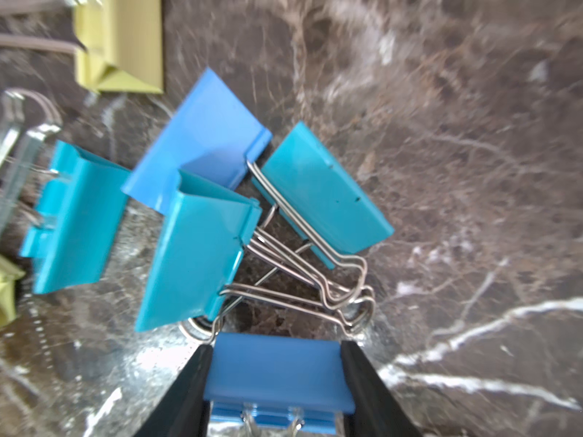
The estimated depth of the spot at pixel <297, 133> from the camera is 8.8 cm.
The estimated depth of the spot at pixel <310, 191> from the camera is 9.5 cm.
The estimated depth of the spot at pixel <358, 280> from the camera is 11.4 cm.
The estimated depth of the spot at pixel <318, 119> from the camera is 11.0 cm.
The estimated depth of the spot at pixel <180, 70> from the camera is 10.4 cm.
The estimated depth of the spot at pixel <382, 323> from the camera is 11.9 cm.
